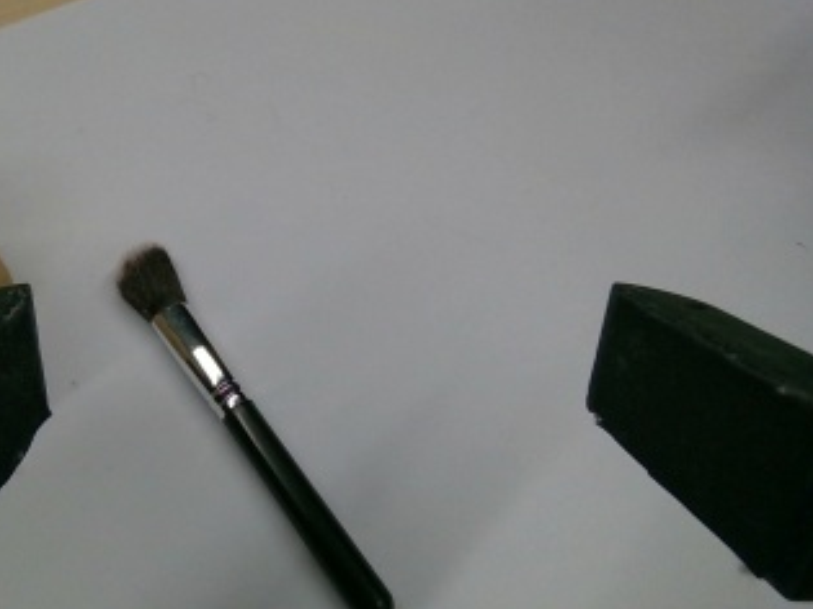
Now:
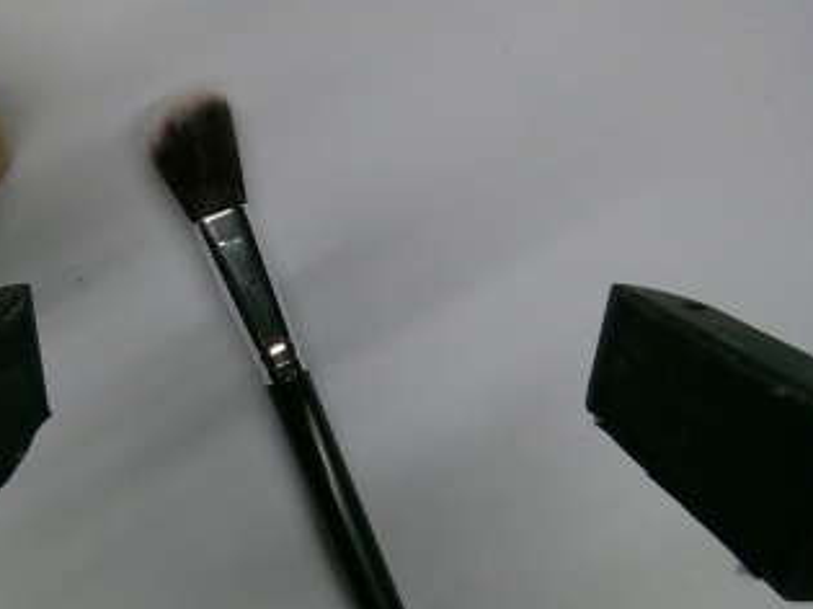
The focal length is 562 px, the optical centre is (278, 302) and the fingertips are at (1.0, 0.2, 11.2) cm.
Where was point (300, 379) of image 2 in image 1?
[246, 406]
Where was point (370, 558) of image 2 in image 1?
[339, 543]
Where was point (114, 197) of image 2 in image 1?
[94, 322]
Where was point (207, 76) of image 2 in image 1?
[152, 238]
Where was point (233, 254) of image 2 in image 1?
[178, 329]
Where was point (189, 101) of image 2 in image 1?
[139, 247]
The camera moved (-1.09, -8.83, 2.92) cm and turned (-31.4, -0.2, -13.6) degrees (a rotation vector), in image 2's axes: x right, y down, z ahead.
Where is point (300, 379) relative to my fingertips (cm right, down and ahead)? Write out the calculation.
Match in image 1: (246, 406)
Lens distortion: small
With the camera's turn undone = (246, 406) rotated by (31.4, 0.2, 13.6) degrees = (260, 79)
Disparity in y = 79 - 379 = -300 px
Pixels from centre = 79 - 302 = -223 px
Depth = (focal length * move down - pixels from centre * move ahead) / disparity = (562 * (-8.83) - (-223) * 2.92) / (-300) = (-4962.46 - (-651.16)) / (-300) = -4311.3 / (-300) = 14.4 cm
Right of the camera = (x - centre x) * depth / focal length = (300 - 278) * 14.4 / 562 = 0.6 cm
Down from the camera = (y - centre y) * depth / focal length = (379 - 302) * 14.4 / 562 = 2.0 cm
Offset = (right, down, depth) - fingertips = (0.6, 2.0, 14.4) - (1.0, 0.2, 11.2) = (-0.4, 1.8, 3.2) cm
Would closing now pinch that exact spot? no
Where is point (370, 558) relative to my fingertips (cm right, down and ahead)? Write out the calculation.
Match in image 1: (339, 543)
Lens distortion: small
With the camera's turn undone = (339, 543) rotated by (31.4, 0.2, 13.6) degrees = (318, 231)
Disparity in y = 231 - 558 = -327 px
Pixels from centre = 231 - 302 = -71 px
Depth = (focal length * move down - pixels from centre * move ahead) / disparity = (562 * (-8.83) - (-71) * 2.92) / (-327) = (-4962.46 - (-207.32)) / (-327) = -4755.14 / (-327) = 14.5 cm
Right of the camera = (x - centre x) * depth / focal length = (370 - 278) * 14.5 / 562 = 2.4 cm
Down from the camera = (y - centre y) * depth / focal length = (558 - 302) * 14.5 / 562 = 6.6 cm
Offset = (right, down, depth) - fingertips = (2.4, 6.6, 14.5) - (1.0, 0.2, 11.2) = (1.4, 6.4, 3.3) cm
Would closing now pinch that exact spot? no
